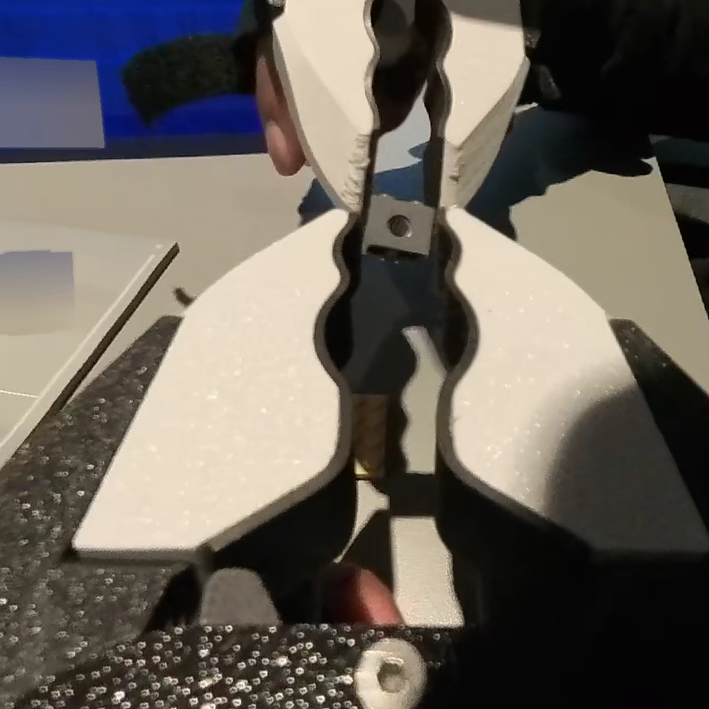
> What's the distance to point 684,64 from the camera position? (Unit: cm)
29
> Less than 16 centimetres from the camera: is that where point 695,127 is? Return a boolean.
false
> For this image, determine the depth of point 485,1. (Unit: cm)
16
